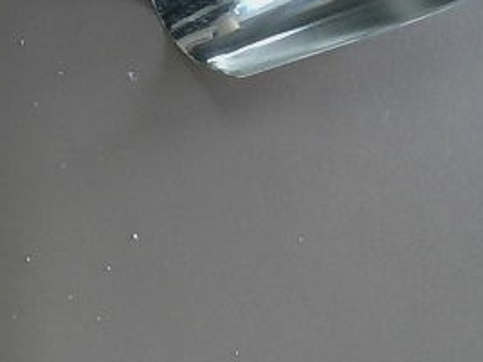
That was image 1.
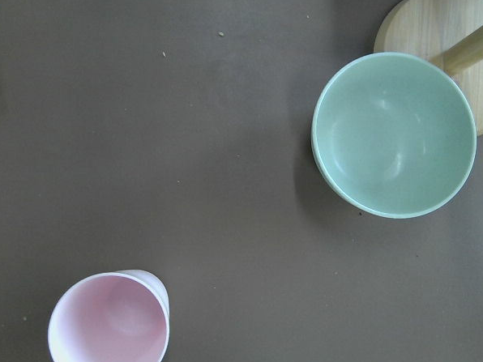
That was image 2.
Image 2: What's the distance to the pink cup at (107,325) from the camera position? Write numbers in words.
Thirty-one centimetres.
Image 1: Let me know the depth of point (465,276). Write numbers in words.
Thirty-five centimetres.
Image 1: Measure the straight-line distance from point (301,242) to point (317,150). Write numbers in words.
Four centimetres.
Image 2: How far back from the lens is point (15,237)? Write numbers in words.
Thirty-two centimetres.
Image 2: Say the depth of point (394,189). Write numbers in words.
Thirty-three centimetres.
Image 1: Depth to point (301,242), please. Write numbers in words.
Thirty-four centimetres.
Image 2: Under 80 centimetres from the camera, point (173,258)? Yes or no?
Yes.
